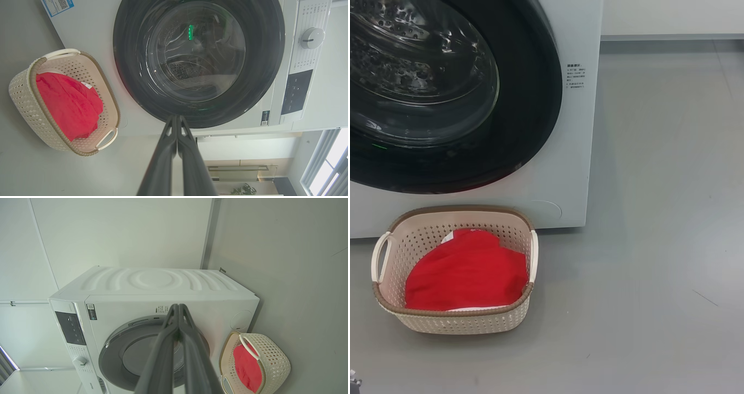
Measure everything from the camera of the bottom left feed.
Question: Tell me the distance between pixel (49, 240) and pixel (39, 236). Report lengths in m.
Answer: Close to 0.055 m.

Question: What's the z-distance of pixel (49, 240) from the camera in m?
Answer: It's about 0.719 m away.

Question: How far does the camera sit from pixel (85, 228) in m?
Answer: Depth: 0.720 m.

Question: Is it the case that pixel (39, 236) is closer to the camera than pixel (292, 241)?
Answer: No.

Question: Pixel (153, 227) is less than 0.5 m from camera, true?
Answer: No.

